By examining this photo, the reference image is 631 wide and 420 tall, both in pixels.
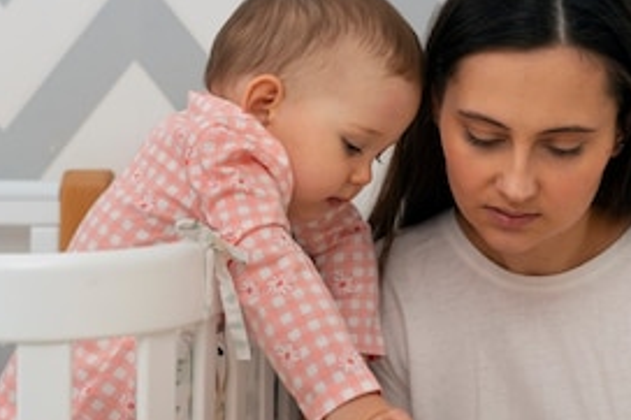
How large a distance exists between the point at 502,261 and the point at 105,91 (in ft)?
1.58

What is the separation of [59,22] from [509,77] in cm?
59

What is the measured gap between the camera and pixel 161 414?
3.26 ft

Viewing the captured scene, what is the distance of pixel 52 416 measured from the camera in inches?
37.1

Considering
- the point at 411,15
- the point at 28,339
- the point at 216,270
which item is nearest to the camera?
the point at 28,339

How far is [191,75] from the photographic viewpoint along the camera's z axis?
5.41ft

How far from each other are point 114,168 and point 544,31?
1.85 feet

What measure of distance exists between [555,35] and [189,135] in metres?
0.30

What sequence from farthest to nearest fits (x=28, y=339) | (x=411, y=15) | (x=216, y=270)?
(x=411, y=15) > (x=216, y=270) > (x=28, y=339)

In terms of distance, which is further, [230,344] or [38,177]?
[38,177]

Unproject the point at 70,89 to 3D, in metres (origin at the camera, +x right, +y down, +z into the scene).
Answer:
(-0.25, -0.12, 1.66)

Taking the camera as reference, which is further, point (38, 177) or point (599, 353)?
point (38, 177)

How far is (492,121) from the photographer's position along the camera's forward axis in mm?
1251

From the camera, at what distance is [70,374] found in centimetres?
94

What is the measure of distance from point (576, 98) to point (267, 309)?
308 mm

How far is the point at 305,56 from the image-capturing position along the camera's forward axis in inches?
48.7

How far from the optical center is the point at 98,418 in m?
1.12

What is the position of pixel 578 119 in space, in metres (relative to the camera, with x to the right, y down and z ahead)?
(0.20, -0.07, 1.25)

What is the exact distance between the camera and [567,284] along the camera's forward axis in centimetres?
138

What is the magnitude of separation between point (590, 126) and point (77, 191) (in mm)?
539

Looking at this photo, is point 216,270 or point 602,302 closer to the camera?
point 216,270

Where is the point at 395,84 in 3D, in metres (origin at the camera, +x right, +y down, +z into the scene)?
(0.06, -0.10, 1.26)

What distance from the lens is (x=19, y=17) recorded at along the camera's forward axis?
1665 millimetres
